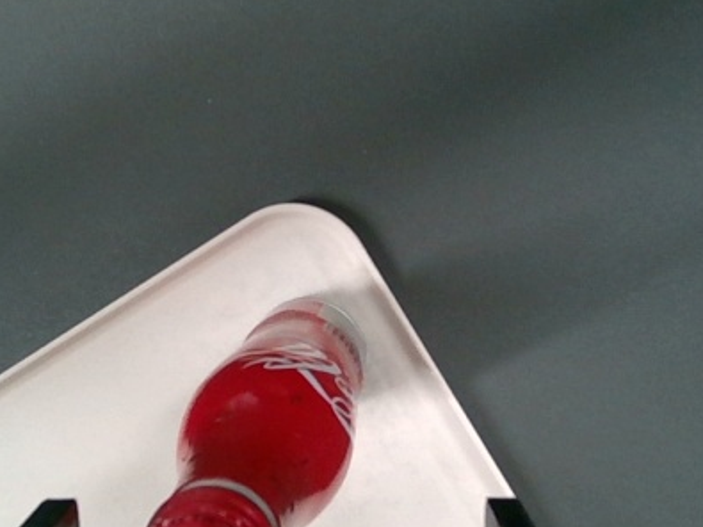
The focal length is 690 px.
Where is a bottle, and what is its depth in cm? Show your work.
Pixel: (267, 426)
Opposite edges: (179, 439), (320, 510)
Apparent size = sqrt((320 - 179)^2 + (510 - 439)^2) = 158 px
Physical size ≈ 4.2 cm
Distance = focal length * physical size / apparent size = 690 * 4.2 / 158 = 18.3 cm
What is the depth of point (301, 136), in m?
0.30
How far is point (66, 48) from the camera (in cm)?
30.2
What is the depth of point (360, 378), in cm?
29.1
